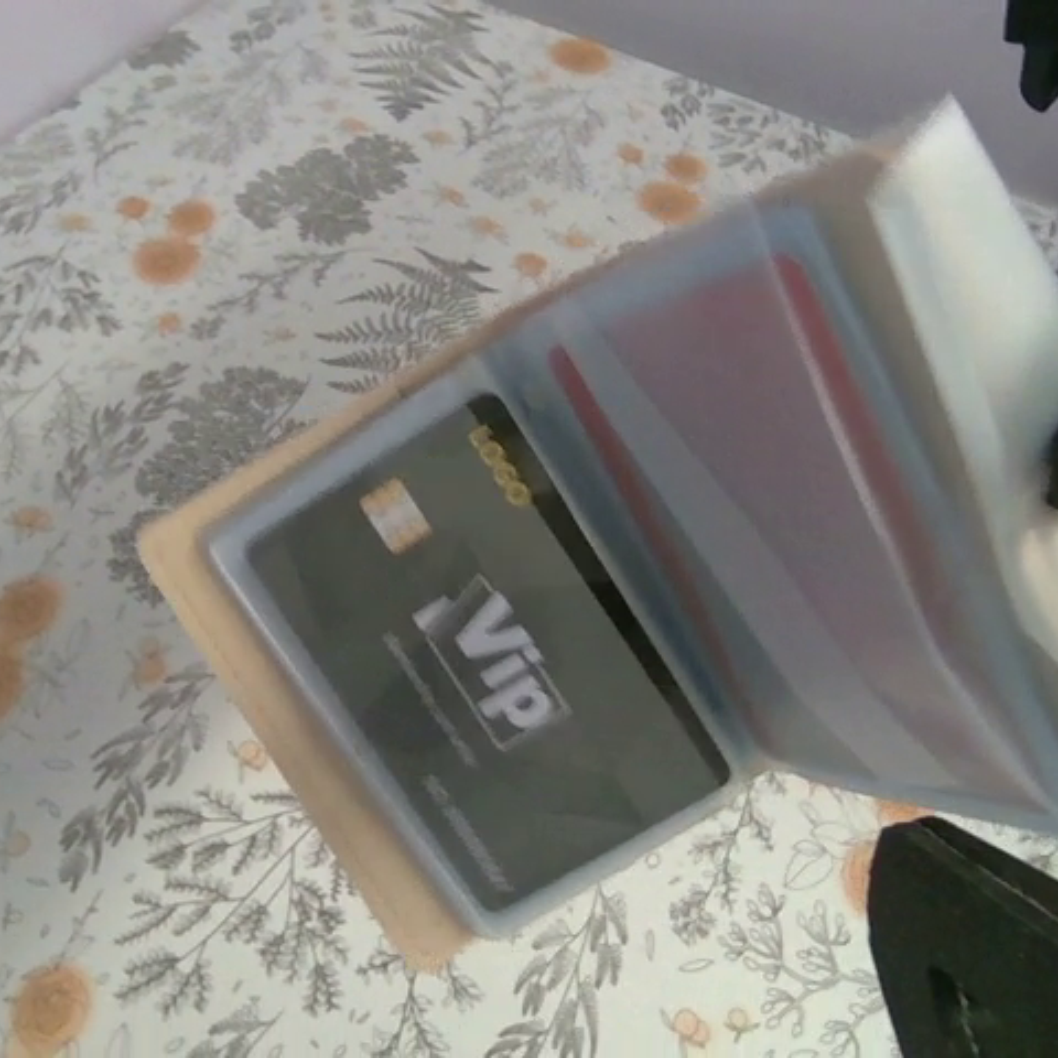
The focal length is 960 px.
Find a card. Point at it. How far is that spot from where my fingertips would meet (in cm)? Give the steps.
Where the fingertips would meet: at (427, 871), depth ≈ 9.5 cm
Card: at (435, 583), depth ≈ 16.7 cm
Ahead = object depth - fingertip depth = 16.7 - 9.5 = 7.2 cm
Right of the fingertips ≈ 0.3 cm
Down from the fingertips ≈ -2.5 cm
Straight-line distance = sqrt(ahead^2 + right^2 + down^2) = sqrt(7.2^2 + 0.3^2 + (-2.5)^2) = 7.6 cm
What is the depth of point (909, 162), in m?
0.093
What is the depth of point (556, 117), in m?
0.673
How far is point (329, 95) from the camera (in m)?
0.673
